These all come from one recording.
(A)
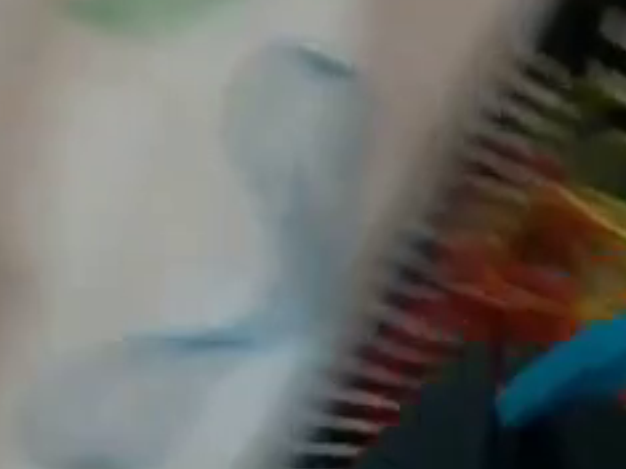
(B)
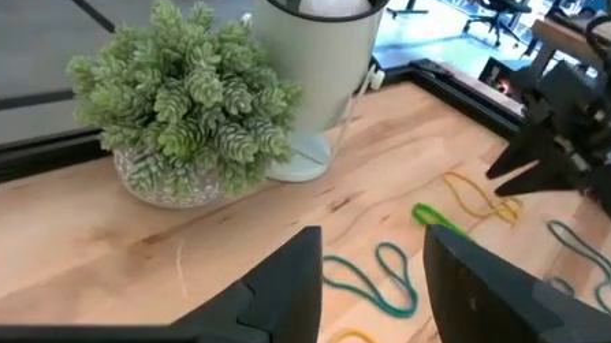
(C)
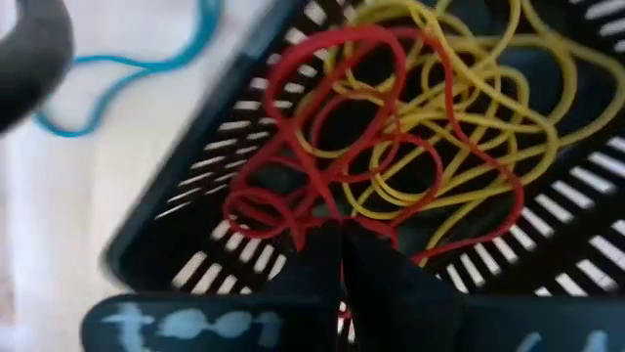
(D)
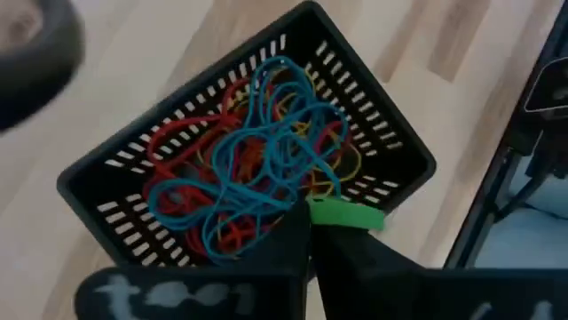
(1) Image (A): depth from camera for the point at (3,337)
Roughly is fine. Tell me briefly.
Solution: Roughly 267 millimetres.
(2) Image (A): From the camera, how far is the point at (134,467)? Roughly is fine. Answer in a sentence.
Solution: I'd say 249 millimetres.
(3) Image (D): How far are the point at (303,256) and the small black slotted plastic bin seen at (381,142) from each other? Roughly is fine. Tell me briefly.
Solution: About 122 millimetres, straight-line.
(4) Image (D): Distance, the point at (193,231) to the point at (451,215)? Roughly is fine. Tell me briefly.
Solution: roughly 181 millimetres
